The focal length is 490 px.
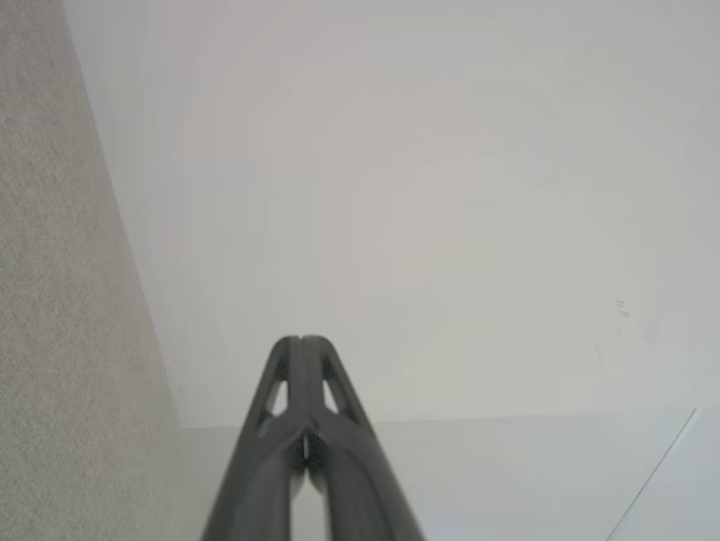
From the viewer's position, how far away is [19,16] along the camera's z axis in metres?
0.246

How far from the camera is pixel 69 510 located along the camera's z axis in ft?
0.884

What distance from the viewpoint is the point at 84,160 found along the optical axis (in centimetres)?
32.3

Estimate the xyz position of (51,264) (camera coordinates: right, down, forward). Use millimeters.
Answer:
(-181, -4, 263)

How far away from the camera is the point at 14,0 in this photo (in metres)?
0.241

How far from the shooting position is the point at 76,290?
0.966 ft

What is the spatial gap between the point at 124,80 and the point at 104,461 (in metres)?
0.394

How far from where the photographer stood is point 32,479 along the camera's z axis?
0.231 metres

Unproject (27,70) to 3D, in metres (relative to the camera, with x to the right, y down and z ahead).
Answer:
(-0.187, -0.113, 0.249)

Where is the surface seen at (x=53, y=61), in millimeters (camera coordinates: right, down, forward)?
(-193, -132, 283)

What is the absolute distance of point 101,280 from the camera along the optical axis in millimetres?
338

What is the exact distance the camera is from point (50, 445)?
0.251 meters

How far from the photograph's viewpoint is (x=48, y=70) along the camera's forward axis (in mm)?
276

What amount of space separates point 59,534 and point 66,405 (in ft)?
0.241
